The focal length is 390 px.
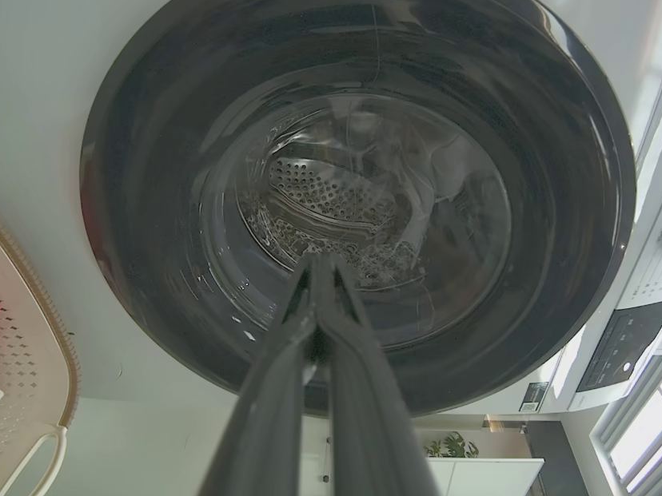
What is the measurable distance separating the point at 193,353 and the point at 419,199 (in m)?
0.300

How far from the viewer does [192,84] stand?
28.9cm

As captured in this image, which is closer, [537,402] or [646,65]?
[646,65]

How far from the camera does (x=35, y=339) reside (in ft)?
1.336

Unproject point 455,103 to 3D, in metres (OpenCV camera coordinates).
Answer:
(0.093, -0.108, 0.295)

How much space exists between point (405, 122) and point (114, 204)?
0.260 metres

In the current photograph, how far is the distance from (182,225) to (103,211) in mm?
69

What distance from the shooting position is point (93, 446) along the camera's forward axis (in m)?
0.662

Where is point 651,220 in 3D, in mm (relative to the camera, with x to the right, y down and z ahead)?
(305, -27, 374)

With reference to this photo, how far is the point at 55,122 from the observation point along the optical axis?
12.84 inches

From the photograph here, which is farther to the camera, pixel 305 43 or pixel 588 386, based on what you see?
pixel 588 386

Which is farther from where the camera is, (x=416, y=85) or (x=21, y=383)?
(x=21, y=383)

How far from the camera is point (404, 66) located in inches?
11.08

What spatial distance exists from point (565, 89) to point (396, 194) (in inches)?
6.47

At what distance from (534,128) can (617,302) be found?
26.4 centimetres

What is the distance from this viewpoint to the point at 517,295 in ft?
1.245

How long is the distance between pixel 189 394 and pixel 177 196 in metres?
0.311

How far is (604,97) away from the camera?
27.4 centimetres

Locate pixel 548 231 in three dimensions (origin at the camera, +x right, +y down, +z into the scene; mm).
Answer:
(184, -14, 336)

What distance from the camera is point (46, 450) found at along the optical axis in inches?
16.50

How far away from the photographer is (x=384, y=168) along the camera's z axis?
374mm
